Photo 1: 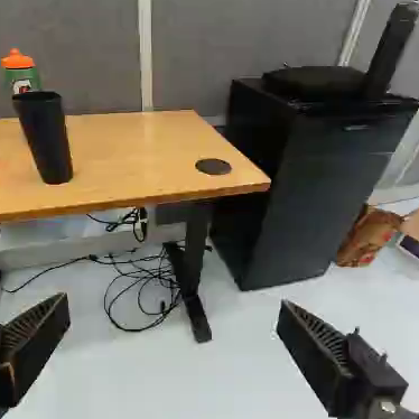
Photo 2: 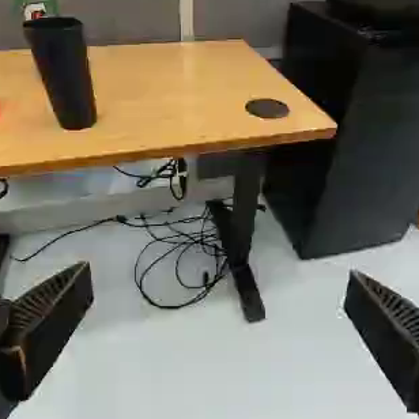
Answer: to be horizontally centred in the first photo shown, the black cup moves right.
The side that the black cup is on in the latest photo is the left.
